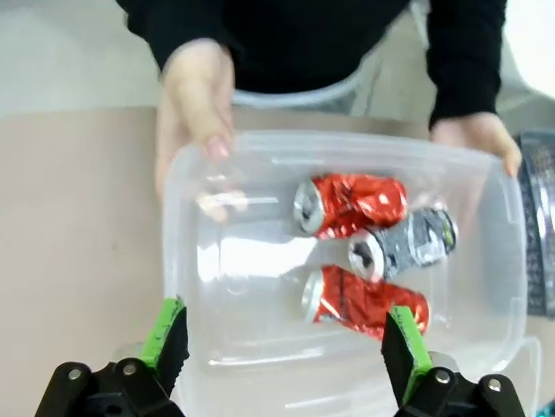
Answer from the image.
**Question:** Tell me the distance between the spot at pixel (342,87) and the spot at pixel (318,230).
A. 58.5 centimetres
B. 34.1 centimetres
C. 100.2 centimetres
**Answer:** B

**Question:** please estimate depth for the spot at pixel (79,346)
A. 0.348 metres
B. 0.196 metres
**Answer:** A

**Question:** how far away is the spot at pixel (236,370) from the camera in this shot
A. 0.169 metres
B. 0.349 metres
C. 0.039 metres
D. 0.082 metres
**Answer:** B

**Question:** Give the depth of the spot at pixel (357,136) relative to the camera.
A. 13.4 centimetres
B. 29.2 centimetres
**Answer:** B

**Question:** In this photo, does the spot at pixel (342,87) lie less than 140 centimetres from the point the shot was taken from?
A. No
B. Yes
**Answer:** B

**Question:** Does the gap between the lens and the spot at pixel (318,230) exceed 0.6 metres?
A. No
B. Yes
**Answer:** A

